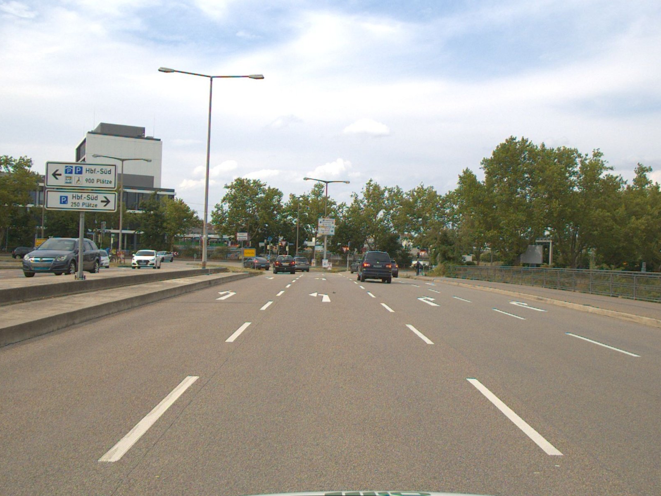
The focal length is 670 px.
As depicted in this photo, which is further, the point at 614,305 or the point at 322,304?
the point at 614,305

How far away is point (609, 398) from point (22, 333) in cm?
845

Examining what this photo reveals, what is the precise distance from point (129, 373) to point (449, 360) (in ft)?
14.1

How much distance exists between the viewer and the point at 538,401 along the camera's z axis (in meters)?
6.97

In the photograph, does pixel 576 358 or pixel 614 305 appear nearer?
pixel 576 358

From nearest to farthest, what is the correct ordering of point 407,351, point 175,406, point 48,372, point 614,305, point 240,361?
point 175,406 < point 48,372 < point 240,361 < point 407,351 < point 614,305

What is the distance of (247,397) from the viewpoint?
6.85 meters

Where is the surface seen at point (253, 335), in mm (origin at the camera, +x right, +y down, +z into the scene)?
(-1334, 1449, 11664)

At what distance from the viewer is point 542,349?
10992 millimetres

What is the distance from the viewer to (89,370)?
811 centimetres

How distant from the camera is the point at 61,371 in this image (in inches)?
317

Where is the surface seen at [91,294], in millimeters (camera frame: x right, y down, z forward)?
(-5801, 1064, 16326)

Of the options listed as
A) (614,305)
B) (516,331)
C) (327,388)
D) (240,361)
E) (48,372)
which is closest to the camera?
(327,388)

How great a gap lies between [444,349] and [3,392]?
6.16 m

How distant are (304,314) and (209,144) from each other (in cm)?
2277

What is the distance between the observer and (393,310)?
1716 centimetres

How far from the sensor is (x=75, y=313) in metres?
12.7

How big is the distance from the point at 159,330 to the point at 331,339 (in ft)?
10.6

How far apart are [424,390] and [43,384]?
4158 mm

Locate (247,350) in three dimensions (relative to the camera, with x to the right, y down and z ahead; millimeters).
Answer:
(-1223, 1443, 9890)

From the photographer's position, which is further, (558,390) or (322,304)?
(322,304)

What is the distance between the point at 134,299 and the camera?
55.9 ft

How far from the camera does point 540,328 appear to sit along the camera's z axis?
1442 centimetres
